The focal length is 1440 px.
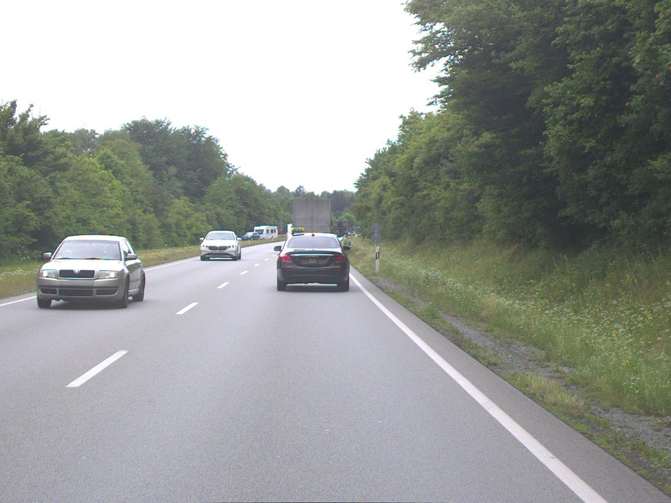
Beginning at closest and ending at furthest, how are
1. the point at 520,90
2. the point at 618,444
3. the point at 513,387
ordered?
the point at 618,444 < the point at 513,387 < the point at 520,90

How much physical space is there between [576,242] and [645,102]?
1295 cm

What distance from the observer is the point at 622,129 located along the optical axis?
30.0 metres

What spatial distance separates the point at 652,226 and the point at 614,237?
551 centimetres

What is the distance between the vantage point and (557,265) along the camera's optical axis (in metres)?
38.5

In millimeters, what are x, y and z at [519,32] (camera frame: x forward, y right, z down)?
(34807, 4448, -5259)

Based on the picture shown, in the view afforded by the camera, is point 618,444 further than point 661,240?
No

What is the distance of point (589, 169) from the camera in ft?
108

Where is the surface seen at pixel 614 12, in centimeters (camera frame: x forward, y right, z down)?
(2792, 541, -460)

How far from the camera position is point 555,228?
4061 centimetres

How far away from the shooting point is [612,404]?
13.0m

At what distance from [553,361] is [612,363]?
2307mm

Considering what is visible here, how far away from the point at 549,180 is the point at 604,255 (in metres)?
5.28

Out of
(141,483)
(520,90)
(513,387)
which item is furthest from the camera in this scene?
(520,90)

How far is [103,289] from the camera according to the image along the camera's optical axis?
28.5m

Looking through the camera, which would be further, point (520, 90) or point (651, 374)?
point (520, 90)

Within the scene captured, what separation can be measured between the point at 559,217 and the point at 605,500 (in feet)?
92.4

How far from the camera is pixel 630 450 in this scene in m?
10.1

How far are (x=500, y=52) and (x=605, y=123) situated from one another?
887 centimetres

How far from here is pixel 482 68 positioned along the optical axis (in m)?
38.5

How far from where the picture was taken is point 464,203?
65204 millimetres

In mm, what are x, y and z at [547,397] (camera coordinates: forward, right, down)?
(13182, 1939, 1332)

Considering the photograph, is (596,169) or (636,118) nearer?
(636,118)
